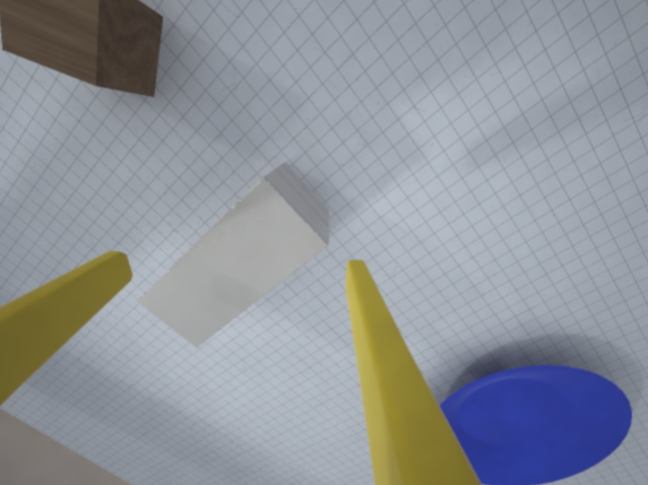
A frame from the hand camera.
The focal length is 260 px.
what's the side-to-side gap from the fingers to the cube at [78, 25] left 6.4 centimeters
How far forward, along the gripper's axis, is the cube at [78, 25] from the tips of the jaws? around 3.6 centimeters
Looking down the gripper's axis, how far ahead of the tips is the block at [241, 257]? around 1.4 centimeters
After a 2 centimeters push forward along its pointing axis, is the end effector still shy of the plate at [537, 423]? yes
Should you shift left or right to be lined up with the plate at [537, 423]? right
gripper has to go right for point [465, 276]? yes
